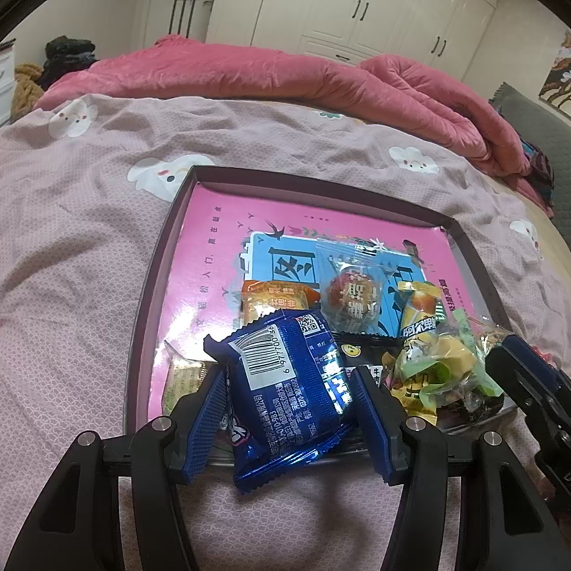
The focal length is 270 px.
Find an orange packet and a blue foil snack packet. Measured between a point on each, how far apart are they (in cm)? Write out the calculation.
Orange packet: pixel (273, 299), depth ~ 16.3 cm
Blue foil snack packet: pixel (287, 382), depth ~ 10.6 cm
Difference in the image plane ~ 3.5 cm
Depth difference = 16.3 - 10.6 = 5.7 cm
Distance = sqrt(difference in the image plane**2 + depth difference**2) = sqrt(3.5**2 + 5.7**2) = 6.7 cm
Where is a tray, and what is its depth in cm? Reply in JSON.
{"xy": [157, 281], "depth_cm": 15.5}
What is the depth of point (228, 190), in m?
0.234
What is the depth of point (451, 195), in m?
0.320
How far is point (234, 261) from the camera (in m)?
0.199
